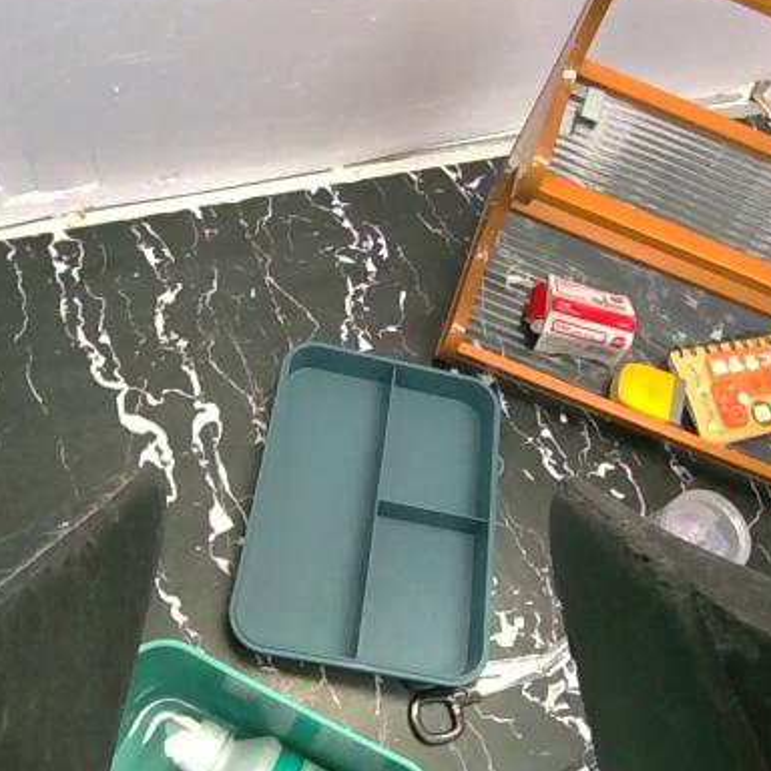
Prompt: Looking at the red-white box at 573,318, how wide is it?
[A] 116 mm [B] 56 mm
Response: B

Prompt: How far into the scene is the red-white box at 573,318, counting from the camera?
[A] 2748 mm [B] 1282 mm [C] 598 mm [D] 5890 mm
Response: C

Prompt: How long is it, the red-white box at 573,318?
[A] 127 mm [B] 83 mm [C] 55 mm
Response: B

